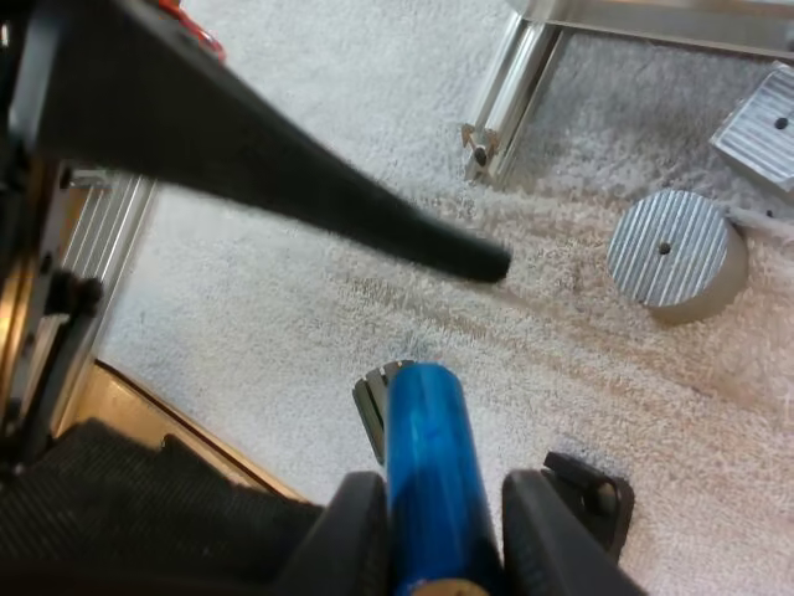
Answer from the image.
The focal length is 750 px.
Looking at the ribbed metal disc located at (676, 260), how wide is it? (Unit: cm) That'd be about 5.5 centimetres.
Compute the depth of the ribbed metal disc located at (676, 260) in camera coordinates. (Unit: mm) The camera is 305 millimetres from the ribbed metal disc located at (676, 260).
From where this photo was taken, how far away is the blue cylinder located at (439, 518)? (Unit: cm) Looks like 10.4 centimetres.
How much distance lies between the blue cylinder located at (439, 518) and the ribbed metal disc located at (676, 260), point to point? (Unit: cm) They're about 23.2 centimetres apart.
